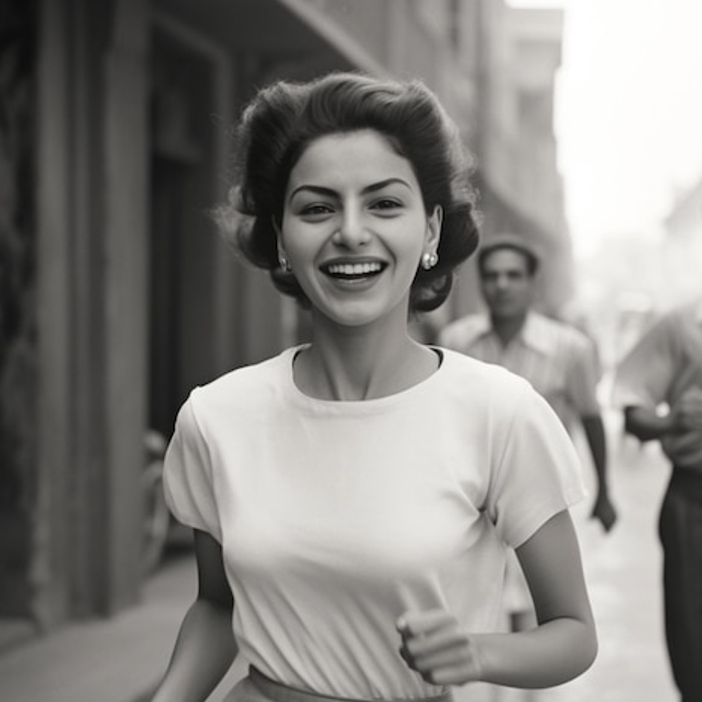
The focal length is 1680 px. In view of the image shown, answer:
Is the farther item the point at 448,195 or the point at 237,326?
the point at 237,326

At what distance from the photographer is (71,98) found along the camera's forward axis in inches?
349

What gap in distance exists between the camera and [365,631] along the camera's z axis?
2.39m

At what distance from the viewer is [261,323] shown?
1356 cm

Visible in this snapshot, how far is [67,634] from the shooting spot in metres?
8.56

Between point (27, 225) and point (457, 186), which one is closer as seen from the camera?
point (457, 186)

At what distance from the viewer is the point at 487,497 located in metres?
2.42

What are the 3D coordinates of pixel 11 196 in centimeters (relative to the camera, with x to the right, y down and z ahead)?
(-171, -78, 852)

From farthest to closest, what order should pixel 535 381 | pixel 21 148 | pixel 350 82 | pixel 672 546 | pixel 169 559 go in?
pixel 169 559 → pixel 21 148 → pixel 535 381 → pixel 672 546 → pixel 350 82

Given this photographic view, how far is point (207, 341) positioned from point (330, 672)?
10.2 metres

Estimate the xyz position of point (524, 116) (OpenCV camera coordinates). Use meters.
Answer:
(5.64, -7.60, 54.48)

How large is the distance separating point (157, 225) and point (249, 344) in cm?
139

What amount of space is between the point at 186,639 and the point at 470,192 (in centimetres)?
84

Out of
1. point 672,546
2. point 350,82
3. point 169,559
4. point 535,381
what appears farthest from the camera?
point 169,559

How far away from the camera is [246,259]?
278 centimetres

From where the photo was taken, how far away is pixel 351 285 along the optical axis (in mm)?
2418

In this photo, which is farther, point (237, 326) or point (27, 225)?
point (237, 326)

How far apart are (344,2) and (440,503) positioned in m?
11.0

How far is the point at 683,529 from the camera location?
5464 millimetres

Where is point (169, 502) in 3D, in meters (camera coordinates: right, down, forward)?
(-0.28, 0.24, 2.63)

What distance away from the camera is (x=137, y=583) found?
9414 mm

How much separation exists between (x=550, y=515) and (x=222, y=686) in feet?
18.1

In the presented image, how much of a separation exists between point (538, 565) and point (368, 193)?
0.59m
